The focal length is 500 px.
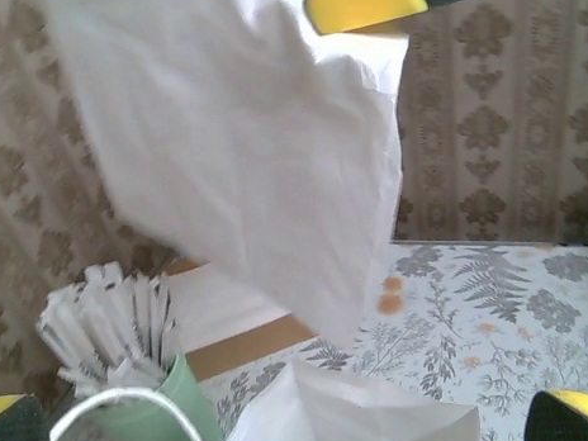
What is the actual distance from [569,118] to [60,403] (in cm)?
80.1

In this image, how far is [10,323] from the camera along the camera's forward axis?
0.615 metres

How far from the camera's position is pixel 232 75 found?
0.669ft

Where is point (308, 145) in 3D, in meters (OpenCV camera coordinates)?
(0.006, -0.031, 0.203)

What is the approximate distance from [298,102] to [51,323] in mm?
382

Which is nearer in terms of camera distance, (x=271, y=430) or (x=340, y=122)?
(x=340, y=122)

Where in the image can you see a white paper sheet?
(233,134)

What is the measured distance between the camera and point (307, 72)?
0.186 metres

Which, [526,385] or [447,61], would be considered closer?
[526,385]

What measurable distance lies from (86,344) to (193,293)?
27.8 cm

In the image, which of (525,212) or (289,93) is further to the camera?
(525,212)

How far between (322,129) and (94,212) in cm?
65.0

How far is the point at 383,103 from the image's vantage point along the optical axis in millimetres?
177

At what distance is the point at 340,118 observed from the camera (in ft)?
0.622

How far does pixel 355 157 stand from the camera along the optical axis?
0.193 metres

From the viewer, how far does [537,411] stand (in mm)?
91

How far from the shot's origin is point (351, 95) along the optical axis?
0.596 feet

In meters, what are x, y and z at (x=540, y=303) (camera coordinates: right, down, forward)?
(0.315, 0.106, 0.636)
